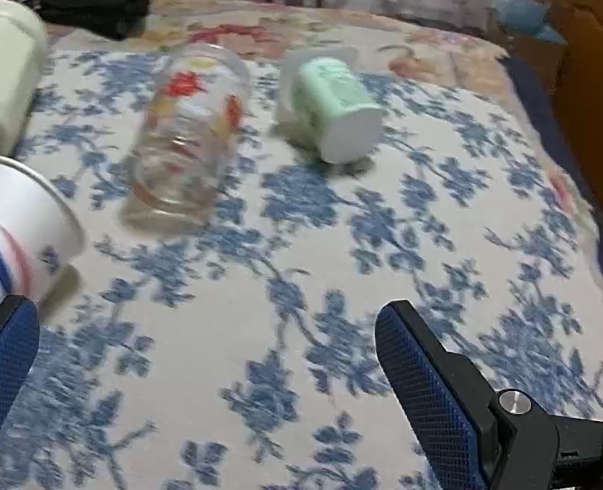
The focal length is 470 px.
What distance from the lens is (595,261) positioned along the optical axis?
0.681 metres

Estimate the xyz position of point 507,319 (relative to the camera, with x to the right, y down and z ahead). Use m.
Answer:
(0.110, 0.042, 0.233)

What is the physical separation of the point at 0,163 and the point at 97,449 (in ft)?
0.420

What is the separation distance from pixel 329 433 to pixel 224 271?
3.85 inches

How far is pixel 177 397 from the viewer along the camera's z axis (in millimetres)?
184

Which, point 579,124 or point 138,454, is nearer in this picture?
point 138,454

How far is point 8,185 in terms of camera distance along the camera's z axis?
16.6cm

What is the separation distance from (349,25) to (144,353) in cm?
125.0

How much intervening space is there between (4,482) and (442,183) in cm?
29.7

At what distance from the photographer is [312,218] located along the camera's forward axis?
27.1 centimetres

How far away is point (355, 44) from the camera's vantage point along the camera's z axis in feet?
3.740

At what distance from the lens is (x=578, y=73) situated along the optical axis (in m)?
1.440

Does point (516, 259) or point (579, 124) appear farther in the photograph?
point (579, 124)

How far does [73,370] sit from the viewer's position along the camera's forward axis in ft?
0.602

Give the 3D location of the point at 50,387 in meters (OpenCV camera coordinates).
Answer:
(-0.103, 0.065, 0.175)

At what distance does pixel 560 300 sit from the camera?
0.800ft

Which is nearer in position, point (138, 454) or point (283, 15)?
point (138, 454)
